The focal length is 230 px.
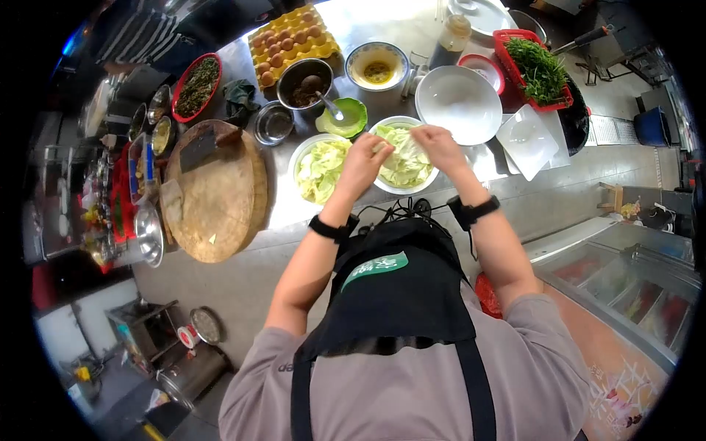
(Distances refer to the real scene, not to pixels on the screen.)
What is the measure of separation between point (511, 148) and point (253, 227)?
2.637 feet

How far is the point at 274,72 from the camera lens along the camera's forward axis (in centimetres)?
57.0

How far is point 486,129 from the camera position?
1.688 feet

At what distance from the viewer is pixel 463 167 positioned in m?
0.357

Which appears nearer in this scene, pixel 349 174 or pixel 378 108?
pixel 349 174

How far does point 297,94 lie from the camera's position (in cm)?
56.5

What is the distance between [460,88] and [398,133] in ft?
0.768

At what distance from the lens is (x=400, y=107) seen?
1.970ft

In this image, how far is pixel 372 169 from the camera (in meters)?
0.380

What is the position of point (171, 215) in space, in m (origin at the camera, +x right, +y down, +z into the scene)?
(-0.716, -0.018, 0.604)

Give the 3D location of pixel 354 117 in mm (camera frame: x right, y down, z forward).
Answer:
(-32, -279, 572)

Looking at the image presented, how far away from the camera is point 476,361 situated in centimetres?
17.2

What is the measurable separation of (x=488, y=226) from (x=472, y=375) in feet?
0.846

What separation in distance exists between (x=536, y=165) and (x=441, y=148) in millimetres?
422

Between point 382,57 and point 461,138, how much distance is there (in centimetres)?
33.8

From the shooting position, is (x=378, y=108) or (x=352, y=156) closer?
(x=352, y=156)

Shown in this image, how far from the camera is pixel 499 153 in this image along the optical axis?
58.7 cm

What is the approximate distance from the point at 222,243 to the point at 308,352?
1.772 feet

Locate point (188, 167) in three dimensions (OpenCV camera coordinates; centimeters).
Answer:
(-62.1, -18.5, 59.2)

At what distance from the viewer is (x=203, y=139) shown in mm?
556
